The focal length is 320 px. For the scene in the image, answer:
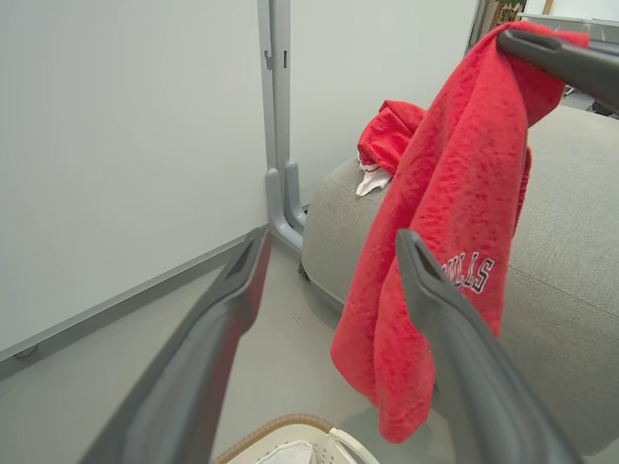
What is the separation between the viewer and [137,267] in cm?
65.8

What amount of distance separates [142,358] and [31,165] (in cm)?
38.5

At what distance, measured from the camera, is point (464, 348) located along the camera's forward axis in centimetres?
6.6

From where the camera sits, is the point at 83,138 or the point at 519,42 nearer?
the point at 519,42

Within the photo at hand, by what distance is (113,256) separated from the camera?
0.611 m

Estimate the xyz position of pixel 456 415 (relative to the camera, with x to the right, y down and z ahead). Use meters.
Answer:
(0.030, 0.038, 0.063)

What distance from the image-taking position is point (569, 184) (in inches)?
18.97

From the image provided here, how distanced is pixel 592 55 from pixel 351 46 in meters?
0.776

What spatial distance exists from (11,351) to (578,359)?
2.832 feet

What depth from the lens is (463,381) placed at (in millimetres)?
62

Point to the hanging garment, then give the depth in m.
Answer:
[452,213], 0.167 m

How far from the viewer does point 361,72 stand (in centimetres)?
86.4

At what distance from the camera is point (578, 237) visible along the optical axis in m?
0.384

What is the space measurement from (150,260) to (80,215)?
16.8cm

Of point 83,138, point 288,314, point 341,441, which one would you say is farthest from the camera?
point 288,314

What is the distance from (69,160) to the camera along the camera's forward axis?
1.617ft

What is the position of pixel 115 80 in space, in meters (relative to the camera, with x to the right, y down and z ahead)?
(-0.305, -0.238, 0.488)

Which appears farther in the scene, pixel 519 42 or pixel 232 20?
pixel 232 20
